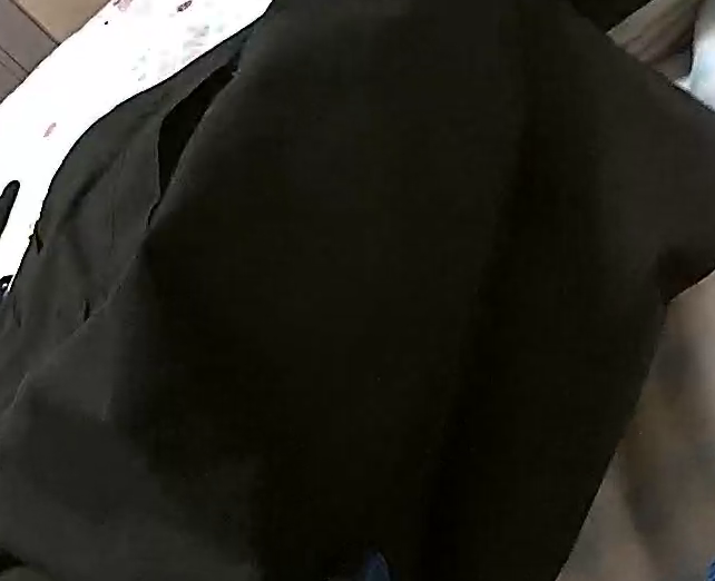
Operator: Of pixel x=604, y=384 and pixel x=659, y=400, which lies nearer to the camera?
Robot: pixel x=604, y=384
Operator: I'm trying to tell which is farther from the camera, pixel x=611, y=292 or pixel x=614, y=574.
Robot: pixel x=614, y=574
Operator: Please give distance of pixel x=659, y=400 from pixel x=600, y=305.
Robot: 58 mm
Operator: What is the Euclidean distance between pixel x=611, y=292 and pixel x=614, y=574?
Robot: 90 mm
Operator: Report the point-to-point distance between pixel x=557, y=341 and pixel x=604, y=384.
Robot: 14 mm
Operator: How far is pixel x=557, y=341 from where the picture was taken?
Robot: 147 mm
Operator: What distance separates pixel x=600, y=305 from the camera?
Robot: 146 mm
